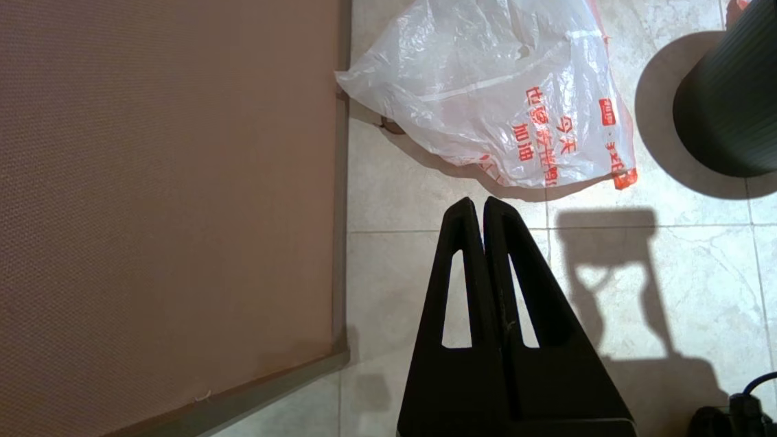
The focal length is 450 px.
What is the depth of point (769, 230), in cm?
66.3
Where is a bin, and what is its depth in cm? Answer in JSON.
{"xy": [755, 110], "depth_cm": 52.0}
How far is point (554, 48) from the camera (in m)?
0.59
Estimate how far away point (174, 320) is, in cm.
31.0
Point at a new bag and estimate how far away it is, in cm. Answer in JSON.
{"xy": [495, 84], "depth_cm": 62.3}
